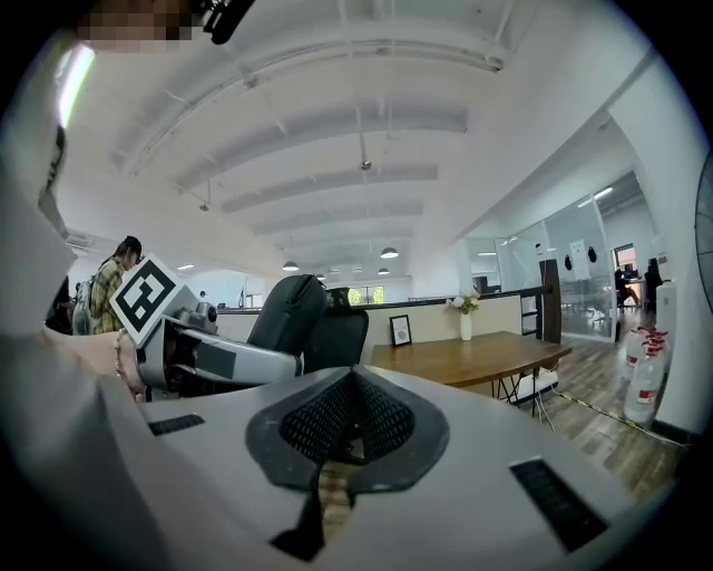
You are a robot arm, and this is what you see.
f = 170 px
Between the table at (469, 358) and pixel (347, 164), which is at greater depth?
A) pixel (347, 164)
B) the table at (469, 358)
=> A
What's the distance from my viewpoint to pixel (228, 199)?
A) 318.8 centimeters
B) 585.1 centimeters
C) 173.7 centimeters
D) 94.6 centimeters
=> A
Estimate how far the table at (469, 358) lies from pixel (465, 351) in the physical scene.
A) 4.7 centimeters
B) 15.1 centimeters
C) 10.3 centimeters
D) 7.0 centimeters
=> C
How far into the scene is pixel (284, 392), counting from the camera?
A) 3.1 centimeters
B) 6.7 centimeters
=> B
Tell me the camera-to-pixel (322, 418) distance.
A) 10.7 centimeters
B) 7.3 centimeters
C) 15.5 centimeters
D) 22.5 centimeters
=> B
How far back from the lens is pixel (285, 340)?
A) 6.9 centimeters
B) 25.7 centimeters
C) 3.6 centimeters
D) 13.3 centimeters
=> D
